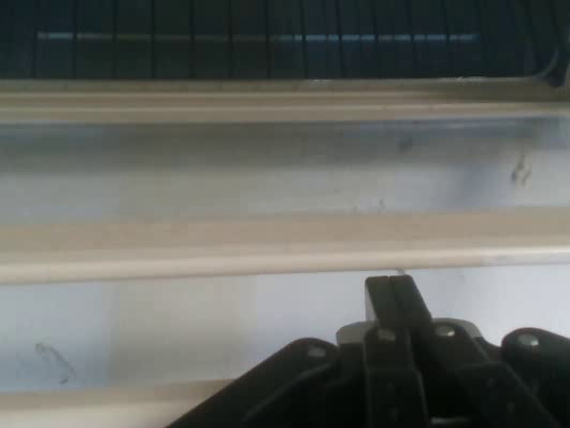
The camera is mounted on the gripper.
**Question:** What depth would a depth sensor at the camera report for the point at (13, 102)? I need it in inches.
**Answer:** 14.9

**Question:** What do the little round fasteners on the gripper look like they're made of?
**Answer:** Metal

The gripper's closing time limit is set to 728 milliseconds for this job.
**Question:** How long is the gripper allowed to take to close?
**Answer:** The gripper is allowed 728 milliseconds to close.

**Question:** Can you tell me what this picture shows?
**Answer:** A black gripper is in front of a pale surface crossed by beige horizontal strips, with a dark, lined panel along the top.

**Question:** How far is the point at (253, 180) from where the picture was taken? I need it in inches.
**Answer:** 16.1

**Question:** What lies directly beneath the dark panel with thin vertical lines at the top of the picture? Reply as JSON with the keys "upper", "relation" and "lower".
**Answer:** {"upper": "dark panel with thin vertical lines", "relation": "above", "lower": "beige horizontal strip"}

